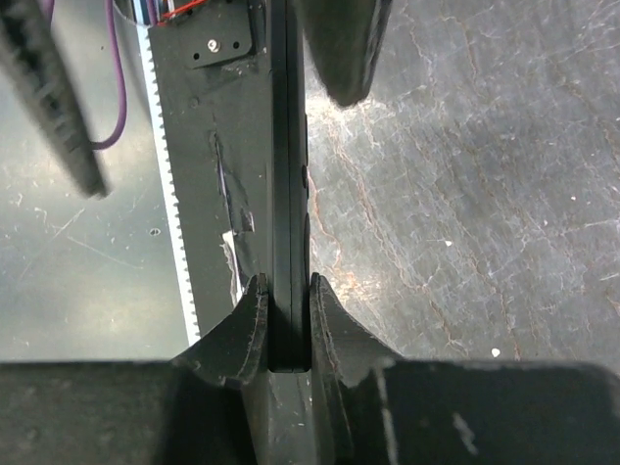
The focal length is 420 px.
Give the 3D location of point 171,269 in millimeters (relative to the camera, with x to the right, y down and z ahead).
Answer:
(-139, 37, 419)

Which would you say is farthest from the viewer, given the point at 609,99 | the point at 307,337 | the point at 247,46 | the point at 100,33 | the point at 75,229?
the point at 75,229

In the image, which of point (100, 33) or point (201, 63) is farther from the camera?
point (100, 33)

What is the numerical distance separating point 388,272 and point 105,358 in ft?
1.095

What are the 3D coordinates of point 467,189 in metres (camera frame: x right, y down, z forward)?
(0.127, -0.035, 0.345)

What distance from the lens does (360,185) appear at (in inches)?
14.40

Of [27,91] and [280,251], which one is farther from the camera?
[280,251]

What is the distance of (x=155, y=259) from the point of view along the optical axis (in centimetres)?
42.3

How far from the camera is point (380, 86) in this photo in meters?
0.353

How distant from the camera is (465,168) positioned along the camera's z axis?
34.4cm

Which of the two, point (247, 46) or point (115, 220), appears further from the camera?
point (115, 220)

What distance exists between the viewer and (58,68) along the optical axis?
64mm

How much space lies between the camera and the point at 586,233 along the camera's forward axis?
327 millimetres

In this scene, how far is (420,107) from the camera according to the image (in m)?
0.347

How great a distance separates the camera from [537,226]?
1.100 ft

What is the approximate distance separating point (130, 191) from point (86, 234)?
0.244 ft

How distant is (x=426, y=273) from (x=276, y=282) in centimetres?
26.3

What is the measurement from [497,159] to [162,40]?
31.8 centimetres

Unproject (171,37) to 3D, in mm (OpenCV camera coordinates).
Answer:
(-129, -183, 390)

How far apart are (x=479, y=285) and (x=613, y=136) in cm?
14.6

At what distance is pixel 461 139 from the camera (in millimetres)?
342

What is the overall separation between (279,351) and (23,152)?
475 millimetres

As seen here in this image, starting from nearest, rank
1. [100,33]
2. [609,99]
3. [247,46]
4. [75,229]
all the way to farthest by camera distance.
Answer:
[609,99] < [247,46] < [100,33] < [75,229]
